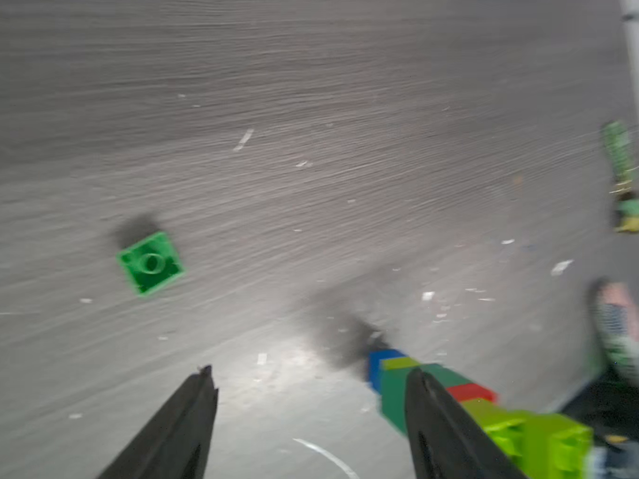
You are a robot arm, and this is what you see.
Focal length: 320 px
### Report the depth value at the dark green square brick at x=150, y=261. A rough figure will do.
Depth: 22 cm.

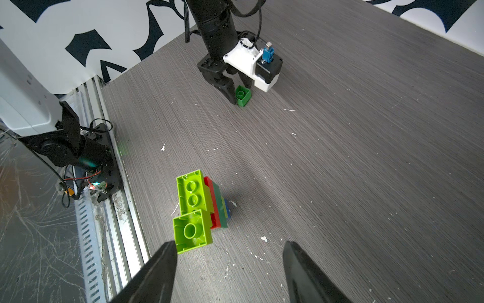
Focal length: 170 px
### Report the depth value at the green toy brick at x=192, y=225. A rough figure will do.
Depth: 17 cm.

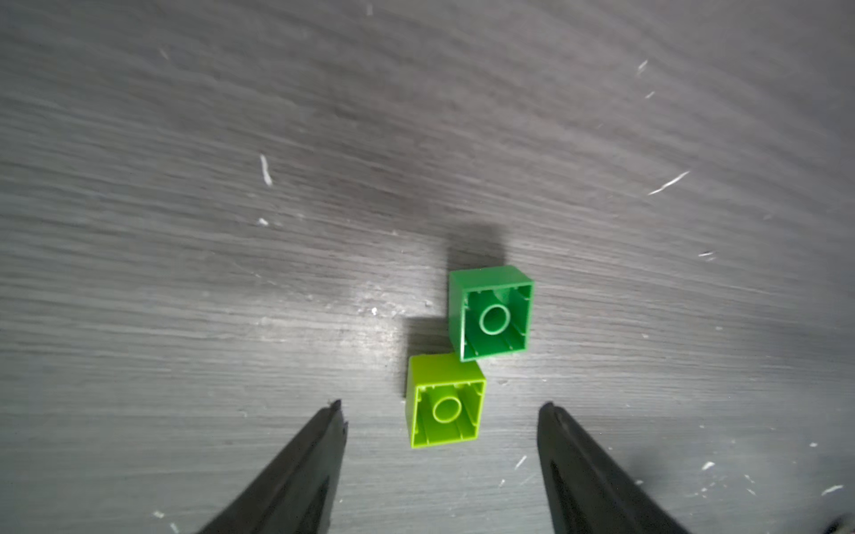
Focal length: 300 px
### Report the depth value at the green block at x=446, y=382. A rough figure will do.
Depth: 13 cm.

